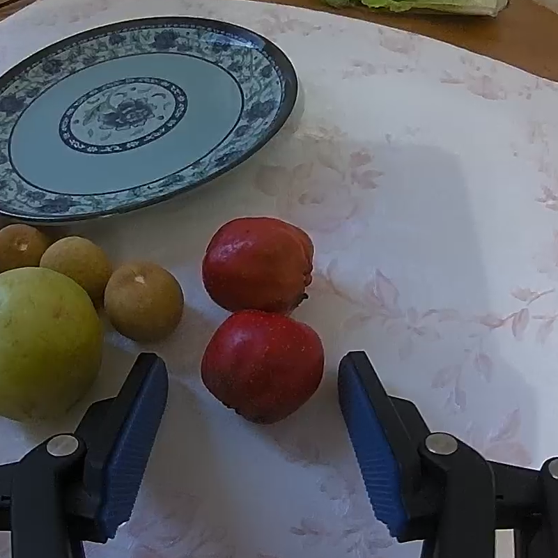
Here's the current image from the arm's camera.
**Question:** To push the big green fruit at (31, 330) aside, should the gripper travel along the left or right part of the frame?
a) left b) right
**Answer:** a

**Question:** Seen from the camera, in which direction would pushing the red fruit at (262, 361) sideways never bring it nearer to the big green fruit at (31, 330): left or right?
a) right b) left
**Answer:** a

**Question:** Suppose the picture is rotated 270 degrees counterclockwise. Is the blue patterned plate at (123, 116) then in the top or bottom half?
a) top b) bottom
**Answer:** a

